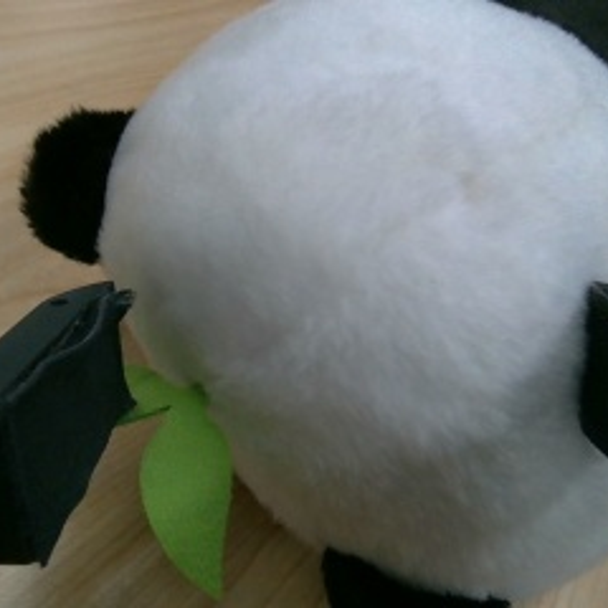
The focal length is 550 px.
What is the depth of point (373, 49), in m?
0.11
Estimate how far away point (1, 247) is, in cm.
16.4
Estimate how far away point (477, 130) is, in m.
0.10
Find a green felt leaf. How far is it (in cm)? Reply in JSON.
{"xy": [183, 487], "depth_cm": 11.9}
